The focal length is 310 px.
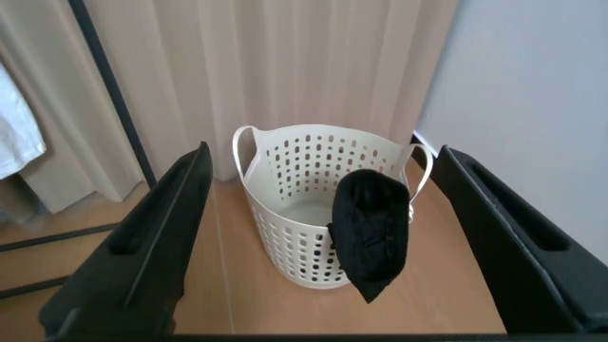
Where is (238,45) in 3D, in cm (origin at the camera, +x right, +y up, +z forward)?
(-18.3, 35.4, 86.0)

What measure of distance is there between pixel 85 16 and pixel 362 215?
609 millimetres

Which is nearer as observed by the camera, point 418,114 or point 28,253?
point 28,253

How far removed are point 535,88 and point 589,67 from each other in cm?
12.2

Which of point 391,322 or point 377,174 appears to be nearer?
point 377,174

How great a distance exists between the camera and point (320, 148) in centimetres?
94.9

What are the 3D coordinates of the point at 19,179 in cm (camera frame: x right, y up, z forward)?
(-85.0, -2.0, 90.8)

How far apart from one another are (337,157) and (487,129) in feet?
1.526

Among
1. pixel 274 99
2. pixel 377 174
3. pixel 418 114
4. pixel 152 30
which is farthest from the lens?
pixel 418 114

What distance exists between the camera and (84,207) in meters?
1.056

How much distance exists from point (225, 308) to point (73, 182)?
0.648m

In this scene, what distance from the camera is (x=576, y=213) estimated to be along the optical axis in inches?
29.49

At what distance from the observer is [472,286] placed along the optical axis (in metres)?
0.902

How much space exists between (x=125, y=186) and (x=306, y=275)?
68.7 centimetres

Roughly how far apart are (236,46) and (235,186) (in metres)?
0.509

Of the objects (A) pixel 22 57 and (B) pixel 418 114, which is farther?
(B) pixel 418 114

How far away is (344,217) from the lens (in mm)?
616

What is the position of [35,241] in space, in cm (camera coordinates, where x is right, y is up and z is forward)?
(-82.1, -21.1, 93.0)

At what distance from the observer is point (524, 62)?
79.3cm

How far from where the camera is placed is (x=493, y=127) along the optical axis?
3.038ft

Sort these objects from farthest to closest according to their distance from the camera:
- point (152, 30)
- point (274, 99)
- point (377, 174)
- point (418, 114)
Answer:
1. point (418, 114)
2. point (274, 99)
3. point (152, 30)
4. point (377, 174)

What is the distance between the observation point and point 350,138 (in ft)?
2.986

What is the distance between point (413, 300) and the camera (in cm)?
85.9
